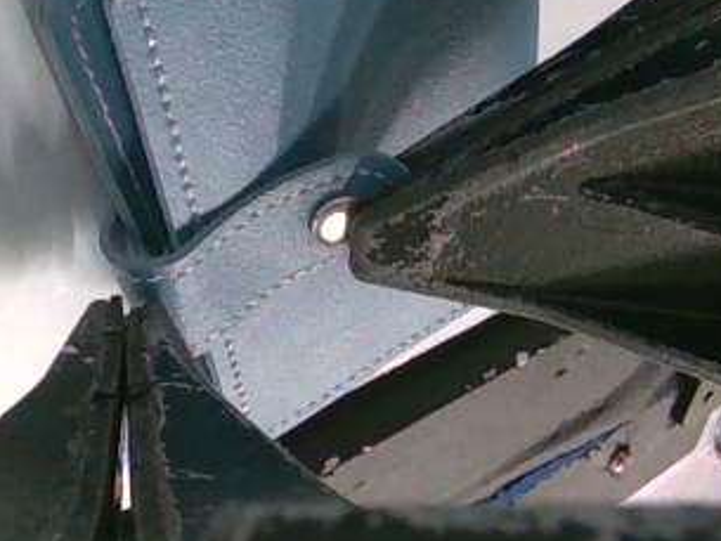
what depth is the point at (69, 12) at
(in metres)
0.119 metres.
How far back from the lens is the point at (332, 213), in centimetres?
15.2 centimetres.
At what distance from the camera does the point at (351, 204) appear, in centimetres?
15.3 centimetres.
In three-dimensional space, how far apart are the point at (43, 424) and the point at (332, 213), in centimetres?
6.8 centimetres.
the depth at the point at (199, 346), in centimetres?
15.7 centimetres.
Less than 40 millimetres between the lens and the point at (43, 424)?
No.
